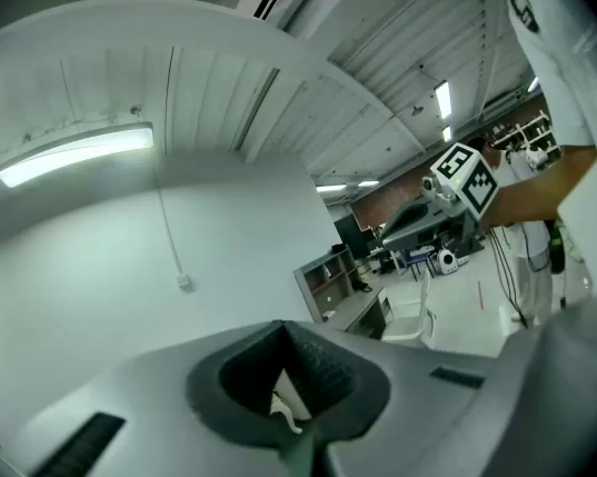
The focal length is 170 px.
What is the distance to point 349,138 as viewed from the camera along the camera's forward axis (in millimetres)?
2655

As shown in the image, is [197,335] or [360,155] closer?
[197,335]

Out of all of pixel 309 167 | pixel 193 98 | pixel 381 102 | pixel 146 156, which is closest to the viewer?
pixel 193 98

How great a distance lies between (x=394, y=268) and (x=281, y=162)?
3882 mm

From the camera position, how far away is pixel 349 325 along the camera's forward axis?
1377 millimetres

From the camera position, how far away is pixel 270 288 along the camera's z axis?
154.7 cm

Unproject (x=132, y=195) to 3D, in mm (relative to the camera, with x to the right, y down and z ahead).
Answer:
(-1416, -378, 1037)

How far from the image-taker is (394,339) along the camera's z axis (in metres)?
1.11

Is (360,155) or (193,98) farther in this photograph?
(360,155)

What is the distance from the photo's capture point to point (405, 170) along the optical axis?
499.7cm

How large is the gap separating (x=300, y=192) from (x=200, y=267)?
1.54 meters

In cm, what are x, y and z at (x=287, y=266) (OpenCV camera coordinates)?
(-11.4, 29.1, 173.1)

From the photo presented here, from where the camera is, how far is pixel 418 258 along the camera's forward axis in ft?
9.85

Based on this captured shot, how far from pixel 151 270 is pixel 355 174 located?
5.06 m

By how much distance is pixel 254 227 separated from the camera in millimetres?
1645

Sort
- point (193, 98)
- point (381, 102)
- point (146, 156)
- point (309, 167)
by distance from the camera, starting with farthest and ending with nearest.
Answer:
point (309, 167) > point (381, 102) > point (146, 156) > point (193, 98)

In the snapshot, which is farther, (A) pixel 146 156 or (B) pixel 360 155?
(B) pixel 360 155

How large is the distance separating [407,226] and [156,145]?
195.3cm

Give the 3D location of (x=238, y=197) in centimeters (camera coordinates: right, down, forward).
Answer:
(-62.0, -43.0, 164.8)

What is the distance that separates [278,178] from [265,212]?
57.9 cm

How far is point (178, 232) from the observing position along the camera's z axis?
1.21 meters

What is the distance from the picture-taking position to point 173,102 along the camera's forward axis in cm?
89.6

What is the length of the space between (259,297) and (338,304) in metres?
1.01
